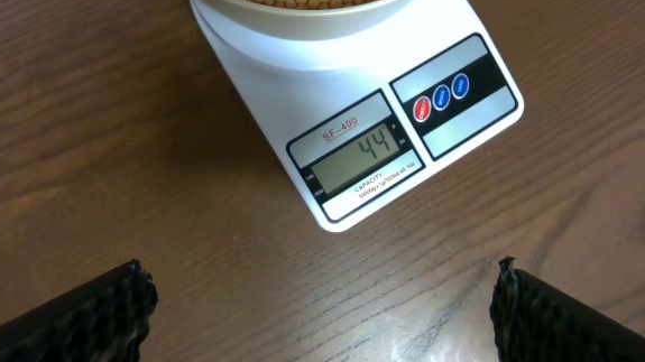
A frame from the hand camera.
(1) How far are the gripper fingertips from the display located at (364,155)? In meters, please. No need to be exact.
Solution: 0.13
